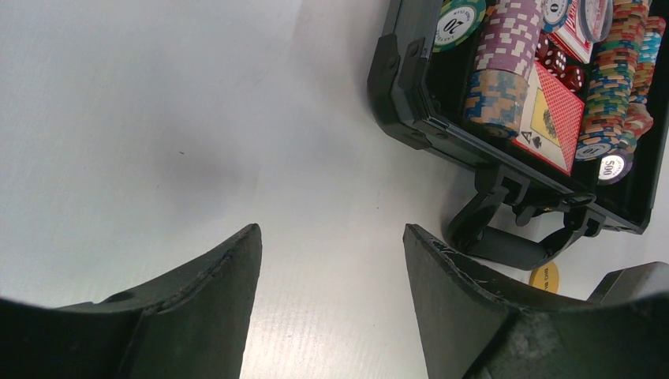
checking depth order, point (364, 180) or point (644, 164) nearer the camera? point (364, 180)
